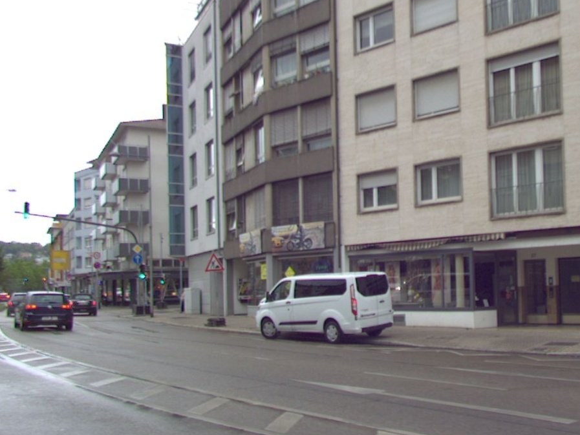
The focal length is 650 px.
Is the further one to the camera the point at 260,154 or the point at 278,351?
the point at 260,154

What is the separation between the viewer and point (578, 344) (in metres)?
15.3

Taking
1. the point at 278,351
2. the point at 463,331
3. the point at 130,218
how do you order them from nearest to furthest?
the point at 278,351, the point at 463,331, the point at 130,218

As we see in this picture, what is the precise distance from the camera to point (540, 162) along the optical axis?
18.7 meters

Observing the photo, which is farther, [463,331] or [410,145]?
[410,145]

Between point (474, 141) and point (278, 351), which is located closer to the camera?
point (278, 351)

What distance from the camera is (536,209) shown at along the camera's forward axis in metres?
18.7

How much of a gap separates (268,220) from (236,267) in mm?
6550

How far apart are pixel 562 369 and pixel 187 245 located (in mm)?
31461

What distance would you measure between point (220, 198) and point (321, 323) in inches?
637

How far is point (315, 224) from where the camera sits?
2530 centimetres

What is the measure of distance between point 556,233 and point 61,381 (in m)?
13.6

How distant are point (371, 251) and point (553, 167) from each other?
24.3 feet

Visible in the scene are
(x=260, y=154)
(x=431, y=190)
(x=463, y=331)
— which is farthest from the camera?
(x=260, y=154)

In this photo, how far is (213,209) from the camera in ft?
125

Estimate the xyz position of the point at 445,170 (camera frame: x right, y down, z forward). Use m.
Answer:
(5.30, -1.58, 21.67)

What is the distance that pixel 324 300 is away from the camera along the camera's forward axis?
62.1ft

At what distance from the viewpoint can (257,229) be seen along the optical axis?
29019mm

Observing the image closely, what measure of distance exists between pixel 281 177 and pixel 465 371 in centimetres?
1658

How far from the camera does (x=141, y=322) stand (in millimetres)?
35306

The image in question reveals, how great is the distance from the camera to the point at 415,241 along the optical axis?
22.0 metres

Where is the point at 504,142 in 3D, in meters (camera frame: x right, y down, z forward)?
(6.61, -2.29, 19.43)

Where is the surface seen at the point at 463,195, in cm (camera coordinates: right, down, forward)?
(560, -73, 2045)
